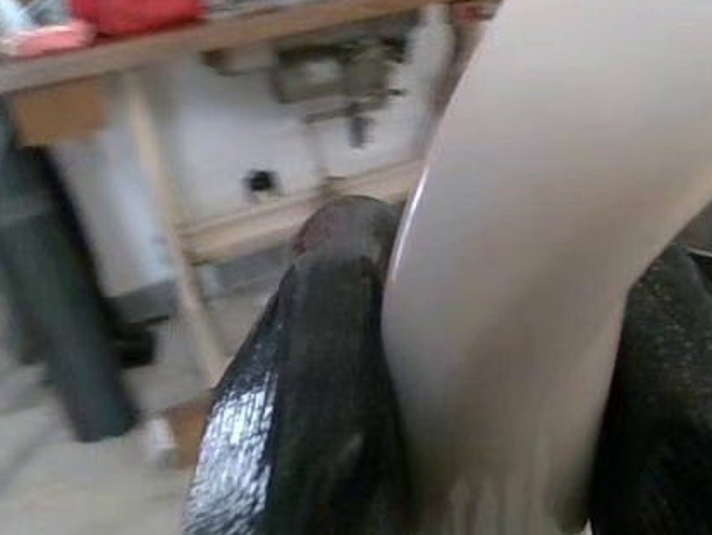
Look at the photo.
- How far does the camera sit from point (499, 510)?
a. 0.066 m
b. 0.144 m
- a
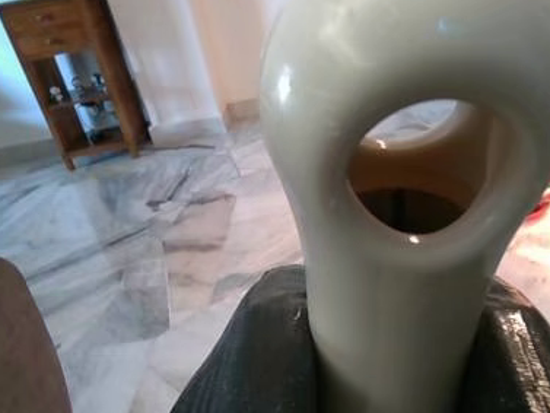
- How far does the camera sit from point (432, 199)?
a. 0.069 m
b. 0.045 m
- a
